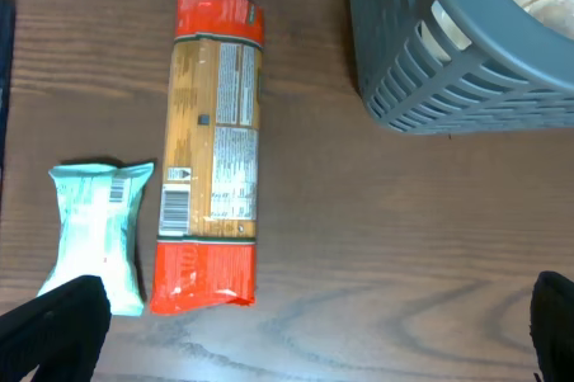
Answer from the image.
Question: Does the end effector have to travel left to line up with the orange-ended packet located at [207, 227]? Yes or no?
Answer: yes

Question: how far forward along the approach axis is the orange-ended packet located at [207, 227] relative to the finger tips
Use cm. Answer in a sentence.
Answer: Along where the gripper points, the separation between its tips and the orange-ended packet located at [207, 227] is 21.4 cm.

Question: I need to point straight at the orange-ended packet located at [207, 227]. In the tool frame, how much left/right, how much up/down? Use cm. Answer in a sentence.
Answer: The alignment correction needed for the orange-ended packet located at [207, 227] in the tool frame is 8.0 cm left and 13.7 cm down.

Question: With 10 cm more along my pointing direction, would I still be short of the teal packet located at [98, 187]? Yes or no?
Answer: yes

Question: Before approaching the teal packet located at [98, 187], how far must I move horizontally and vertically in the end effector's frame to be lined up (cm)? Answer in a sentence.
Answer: To line the gripper up with the teal packet located at [98, 187] in its own frame, it should move 17.0 cm left and 10.4 cm down.

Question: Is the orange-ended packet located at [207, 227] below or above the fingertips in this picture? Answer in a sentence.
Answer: The orange-ended packet located at [207, 227] appears above the fingertips in the picture.

